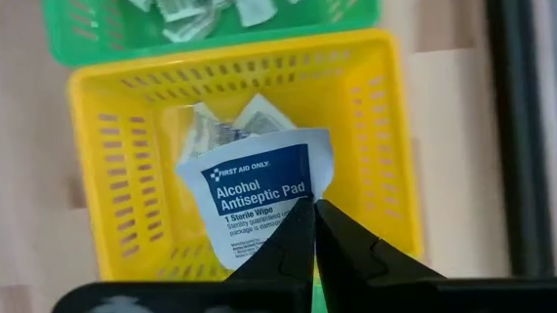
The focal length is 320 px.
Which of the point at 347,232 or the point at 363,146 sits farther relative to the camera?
the point at 363,146

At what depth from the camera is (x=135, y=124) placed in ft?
0.605

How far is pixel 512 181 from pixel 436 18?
4.64 inches

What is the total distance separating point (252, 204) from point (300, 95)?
0.339ft

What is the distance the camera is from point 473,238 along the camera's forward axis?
0.208 metres

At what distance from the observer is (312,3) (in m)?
0.199

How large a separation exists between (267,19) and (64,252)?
0.197m

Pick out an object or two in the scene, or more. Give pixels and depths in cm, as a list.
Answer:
- yellow bin [345,120]: 20.1 cm

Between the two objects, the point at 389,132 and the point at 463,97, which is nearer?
the point at 389,132

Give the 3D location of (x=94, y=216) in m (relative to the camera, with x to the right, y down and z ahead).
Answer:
(-0.086, 0.028, 0.150)

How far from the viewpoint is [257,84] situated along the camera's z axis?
18.9 centimetres

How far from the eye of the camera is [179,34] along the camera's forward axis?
195 mm

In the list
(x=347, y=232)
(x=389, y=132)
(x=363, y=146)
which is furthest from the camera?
(x=363, y=146)

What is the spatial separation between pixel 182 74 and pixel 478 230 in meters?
0.210

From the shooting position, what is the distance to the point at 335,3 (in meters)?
0.188

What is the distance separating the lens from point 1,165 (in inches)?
8.07

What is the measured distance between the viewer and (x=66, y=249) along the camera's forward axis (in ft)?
0.679

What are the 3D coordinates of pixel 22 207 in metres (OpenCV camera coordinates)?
(-0.163, 0.032, 0.206)
